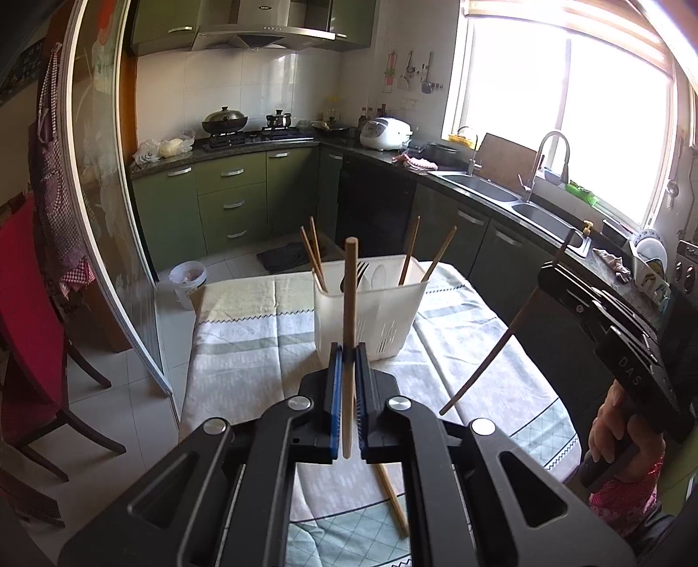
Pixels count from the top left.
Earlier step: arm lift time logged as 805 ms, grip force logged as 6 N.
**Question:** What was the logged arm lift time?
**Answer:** 805 ms

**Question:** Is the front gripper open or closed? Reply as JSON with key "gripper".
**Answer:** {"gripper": "closed"}

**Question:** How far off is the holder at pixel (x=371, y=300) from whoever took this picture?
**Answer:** 0.32 m.

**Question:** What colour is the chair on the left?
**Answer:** Red

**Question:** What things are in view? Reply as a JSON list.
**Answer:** ["chopsticks", "white utensil container", "table", "tablecloth", "grippers", "hand", "red chair", "sink", "faucet", "rice cooker", "stove", "pan with lid", "range hood", "cabinets", "window", "trash bin", "apron"]

